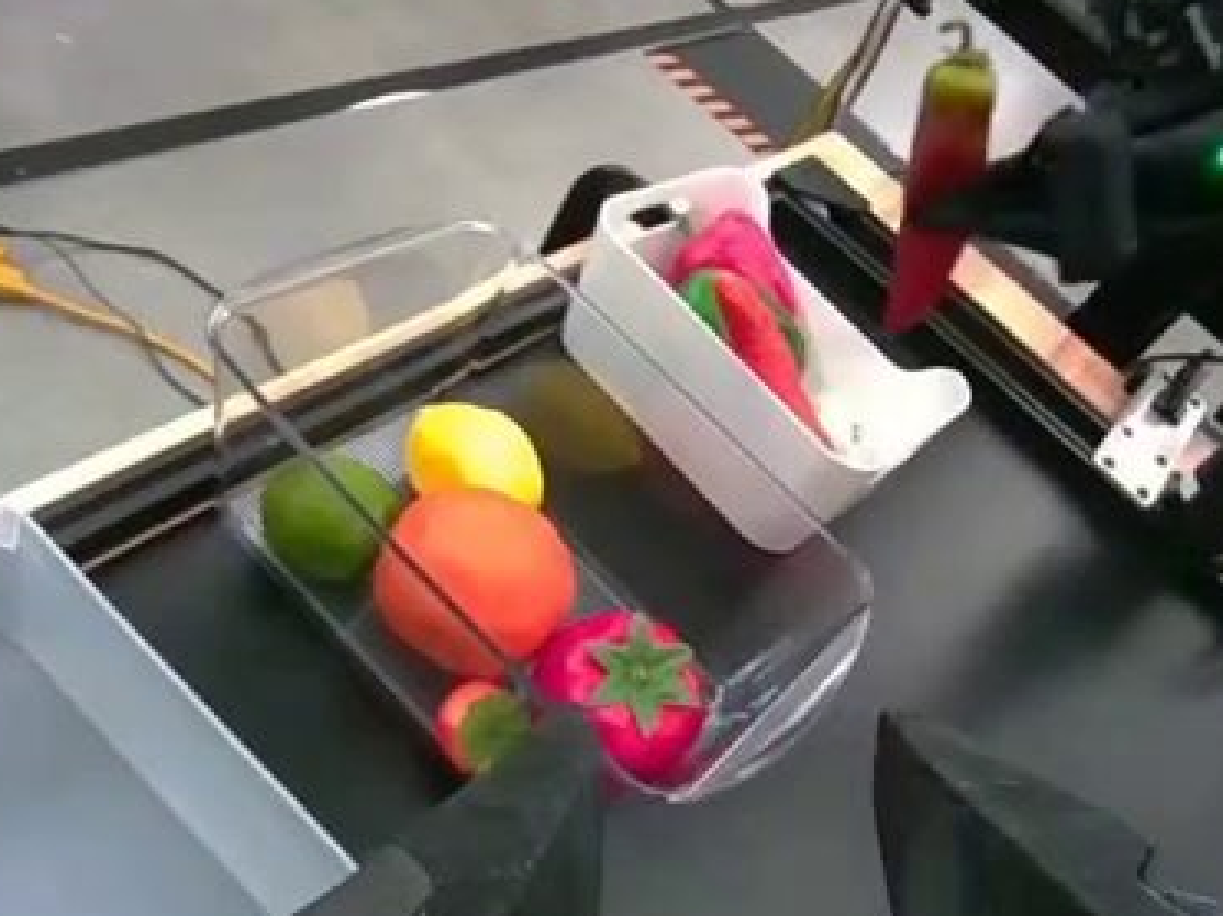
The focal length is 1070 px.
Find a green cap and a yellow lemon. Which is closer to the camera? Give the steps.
Green cap: at (637, 690), depth ≈ 39.4 cm
Yellow lemon: at (473, 459), depth ≈ 45.2 cm
Comparison: 39.4 < 45.2
Closer to the camera: green cap
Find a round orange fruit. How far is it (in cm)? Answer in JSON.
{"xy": [473, 571], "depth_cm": 39.1}
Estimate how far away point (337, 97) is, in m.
2.091
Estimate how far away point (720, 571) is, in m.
0.537
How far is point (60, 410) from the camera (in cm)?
142.5
